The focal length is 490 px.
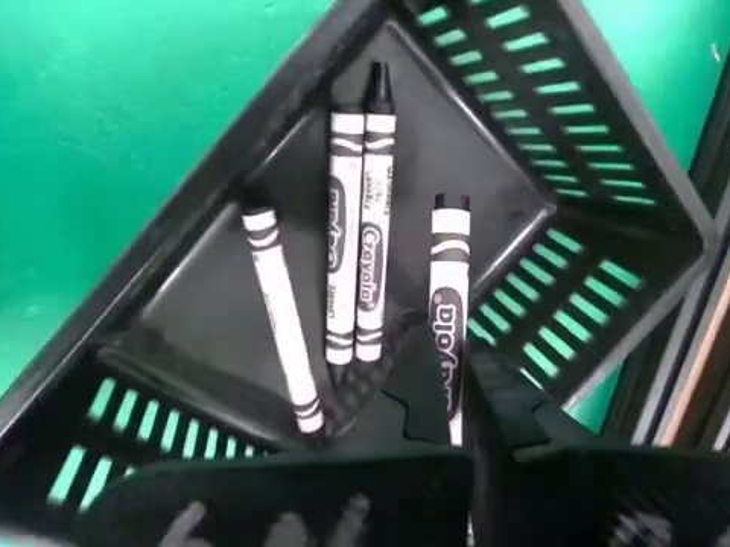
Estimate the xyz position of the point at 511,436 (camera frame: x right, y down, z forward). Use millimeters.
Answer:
(20, 22, 65)

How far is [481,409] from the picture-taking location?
77mm

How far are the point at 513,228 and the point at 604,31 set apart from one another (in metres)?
0.07

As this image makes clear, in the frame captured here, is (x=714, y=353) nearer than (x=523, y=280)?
No

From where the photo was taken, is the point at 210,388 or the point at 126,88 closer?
the point at 126,88

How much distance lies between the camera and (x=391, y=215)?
15.8 centimetres

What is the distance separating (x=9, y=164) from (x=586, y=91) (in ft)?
0.47

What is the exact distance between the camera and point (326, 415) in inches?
6.78

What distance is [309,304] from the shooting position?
6.40 inches

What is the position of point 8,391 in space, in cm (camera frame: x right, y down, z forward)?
(-6.9, 2.3, 10.0)

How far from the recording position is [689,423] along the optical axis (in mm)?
226

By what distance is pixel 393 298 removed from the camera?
16.8 cm

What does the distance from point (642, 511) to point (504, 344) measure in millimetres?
125

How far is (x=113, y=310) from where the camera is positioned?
10.2 centimetres

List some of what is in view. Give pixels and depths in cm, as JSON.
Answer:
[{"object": "black tray", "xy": [551, 167], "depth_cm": 15.1}]

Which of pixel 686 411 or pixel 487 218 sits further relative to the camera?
pixel 686 411

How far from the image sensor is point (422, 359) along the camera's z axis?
0.09 metres

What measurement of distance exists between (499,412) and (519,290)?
100mm
